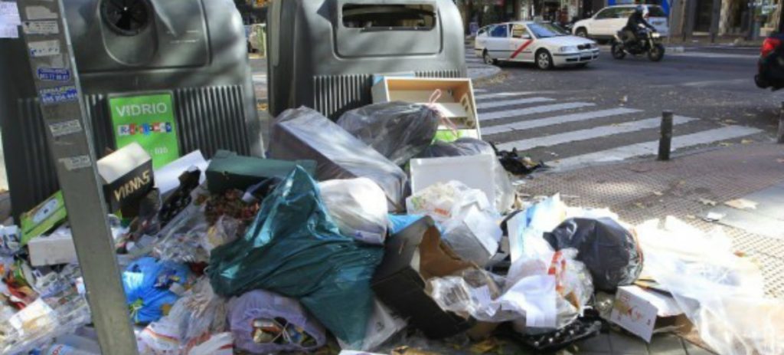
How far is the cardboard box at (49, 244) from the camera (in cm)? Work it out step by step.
Edge pixels: (27, 247), (75, 247)
Actual size ≈ 24.2 cm
Size in the image = 75 - 27 = 48 px
Focal length ≈ 620 px
Distance = focal length * actual size / size in the image = 620 * 24.2 / 48 = 312.6 cm
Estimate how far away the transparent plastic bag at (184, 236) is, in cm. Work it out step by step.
Edge pixels: (151, 250), (210, 250)
Actual size ≈ 30.2 cm
Size in the image = 210 - 151 = 59 px
Distance = focal length * actual size / size in the image = 620 * 30.2 / 59 = 317.4 cm
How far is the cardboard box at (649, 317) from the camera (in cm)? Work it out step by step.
Edge pixels: (618, 288), (690, 326)
Actual size ≈ 36.6 cm
Size in the image = sqrt((690 - 618)^2 + (326 - 288)^2) = 81 px
Distance = focal length * actual size / size in the image = 620 * 36.6 / 81 = 280.1 cm
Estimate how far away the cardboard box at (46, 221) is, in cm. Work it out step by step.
Edge pixels: (59, 190), (22, 245)
Actual size ≈ 35.6 cm
Size in the image = sqrt((59 - 22)^2 + (245 - 190)^2) = 66 px
Distance = focal length * actual size / size in the image = 620 * 35.6 / 66 = 334.4 cm
